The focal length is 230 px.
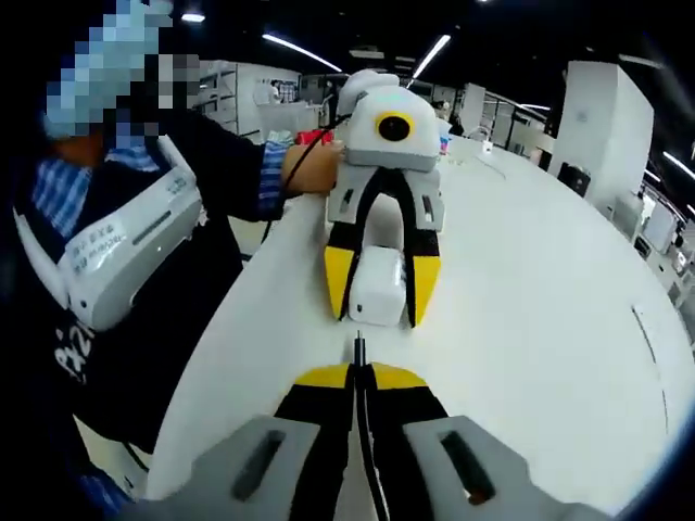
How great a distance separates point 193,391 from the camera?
0.10 metres

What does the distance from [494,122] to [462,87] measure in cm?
141.1

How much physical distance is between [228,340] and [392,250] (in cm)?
13.4

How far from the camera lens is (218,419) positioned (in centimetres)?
9.1

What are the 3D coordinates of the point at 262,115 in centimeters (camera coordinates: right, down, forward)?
(-226.7, -343.9, 412.2)

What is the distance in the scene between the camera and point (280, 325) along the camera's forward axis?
0.15 metres

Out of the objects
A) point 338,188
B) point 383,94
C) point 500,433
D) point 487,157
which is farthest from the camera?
point 487,157

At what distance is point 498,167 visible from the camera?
0.69 m

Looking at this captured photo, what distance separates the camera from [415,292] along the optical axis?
15.2 cm

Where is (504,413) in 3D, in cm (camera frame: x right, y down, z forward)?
(9.3, 9.6, 10.3)

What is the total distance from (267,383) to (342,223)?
0.12 meters

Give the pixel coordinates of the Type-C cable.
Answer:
(358, 350)

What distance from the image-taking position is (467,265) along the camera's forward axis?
0.22 metres

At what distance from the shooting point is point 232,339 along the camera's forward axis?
13.5cm

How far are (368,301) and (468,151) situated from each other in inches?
39.37

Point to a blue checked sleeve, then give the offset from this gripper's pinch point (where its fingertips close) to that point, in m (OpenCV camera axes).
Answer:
[272, 163], offset (-0.144, -0.207, 0.175)

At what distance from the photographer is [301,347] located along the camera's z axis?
0.454 feet

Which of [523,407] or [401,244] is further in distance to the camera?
[401,244]

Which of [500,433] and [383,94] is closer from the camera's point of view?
[500,433]
